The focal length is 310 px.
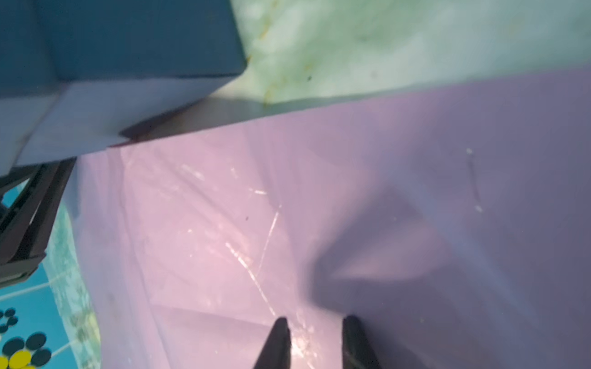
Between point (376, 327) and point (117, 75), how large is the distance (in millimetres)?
91

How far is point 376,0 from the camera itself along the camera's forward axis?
64 mm

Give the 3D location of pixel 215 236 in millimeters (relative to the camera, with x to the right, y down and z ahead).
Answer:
(-33, 20, 133)

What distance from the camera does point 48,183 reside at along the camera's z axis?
0.240 m

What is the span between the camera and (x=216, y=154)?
0.385 ft

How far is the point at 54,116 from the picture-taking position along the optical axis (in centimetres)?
8.4

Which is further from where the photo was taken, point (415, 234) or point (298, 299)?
point (298, 299)

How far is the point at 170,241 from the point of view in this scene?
161mm

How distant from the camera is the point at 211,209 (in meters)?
0.129

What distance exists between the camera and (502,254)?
6.1 cm

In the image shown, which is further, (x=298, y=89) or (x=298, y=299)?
(x=298, y=299)

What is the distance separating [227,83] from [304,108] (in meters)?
0.032

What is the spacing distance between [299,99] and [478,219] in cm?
5.3

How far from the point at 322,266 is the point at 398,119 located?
0.050 metres

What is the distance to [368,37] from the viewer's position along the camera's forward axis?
0.068 metres

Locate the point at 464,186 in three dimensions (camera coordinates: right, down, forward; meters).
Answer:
(0.036, 0.000, 0.062)

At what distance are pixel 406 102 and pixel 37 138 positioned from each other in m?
0.113

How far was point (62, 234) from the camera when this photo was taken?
0.386m

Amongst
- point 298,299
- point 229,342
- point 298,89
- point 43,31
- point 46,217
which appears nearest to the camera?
point 43,31

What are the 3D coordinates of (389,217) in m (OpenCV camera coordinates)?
(0.024, 0.008, 0.077)

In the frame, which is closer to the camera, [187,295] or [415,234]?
[415,234]

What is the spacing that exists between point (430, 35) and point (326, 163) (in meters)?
0.040

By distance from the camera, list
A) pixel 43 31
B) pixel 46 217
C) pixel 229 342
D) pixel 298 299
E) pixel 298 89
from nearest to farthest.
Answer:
1. pixel 43 31
2. pixel 298 89
3. pixel 298 299
4. pixel 229 342
5. pixel 46 217
